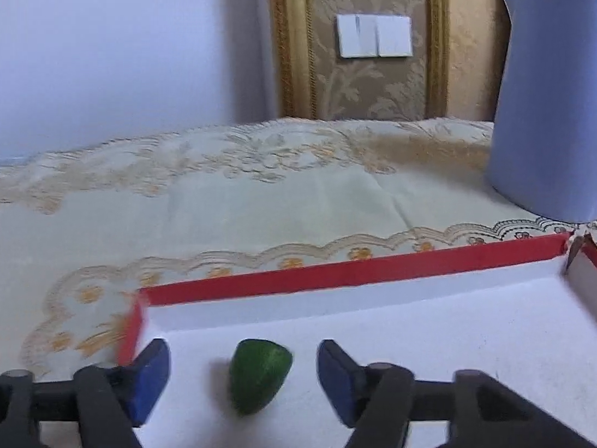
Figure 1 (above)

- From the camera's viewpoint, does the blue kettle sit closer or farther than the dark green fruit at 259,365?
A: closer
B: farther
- B
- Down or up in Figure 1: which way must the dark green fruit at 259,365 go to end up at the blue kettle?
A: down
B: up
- B
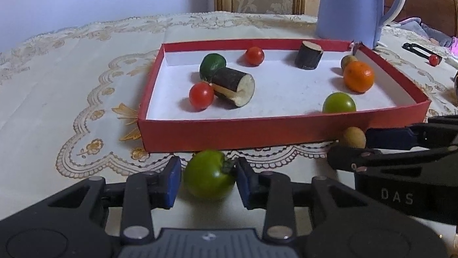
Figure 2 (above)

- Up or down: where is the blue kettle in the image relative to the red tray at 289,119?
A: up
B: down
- A
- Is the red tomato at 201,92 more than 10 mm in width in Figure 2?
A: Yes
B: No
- A
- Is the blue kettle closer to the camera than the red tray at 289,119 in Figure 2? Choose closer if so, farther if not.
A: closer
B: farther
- B
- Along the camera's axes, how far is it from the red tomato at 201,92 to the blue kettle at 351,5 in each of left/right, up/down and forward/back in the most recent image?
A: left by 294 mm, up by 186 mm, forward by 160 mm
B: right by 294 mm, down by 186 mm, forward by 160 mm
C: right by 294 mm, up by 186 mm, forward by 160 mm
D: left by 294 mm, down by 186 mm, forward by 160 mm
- C
